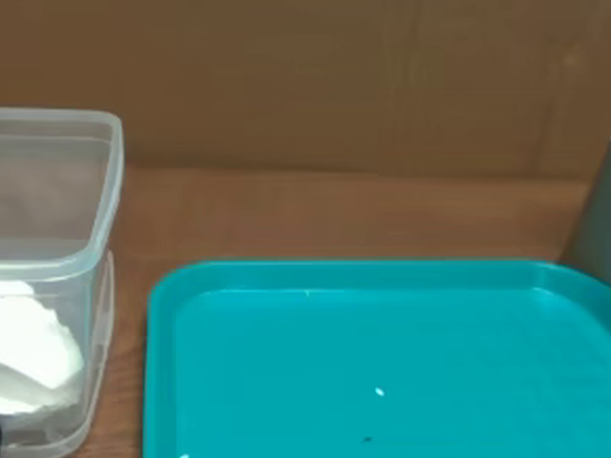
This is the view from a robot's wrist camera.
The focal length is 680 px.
Operator: Could you estimate how far the point at column 32, row 122 is from the camera?
Robot: Roughly 39.6 centimeters from the viewpoint.
Operator: how far away is the point at column 227, row 442 from the camera in this shot
Robot: The camera is 32.3 centimeters from the point at column 227, row 442.
Operator: how much further is the point at column 425, row 59 than the point at column 26, row 343 from the cam
Robot: That's about 28.6 centimeters.
Operator: farther from camera: the point at column 381, row 192 or the point at column 280, row 446?
Robot: The point at column 381, row 192 is further.
Operator: So is the point at column 208, row 261 further from the camera than 90 centimeters, would you say?
Robot: No.
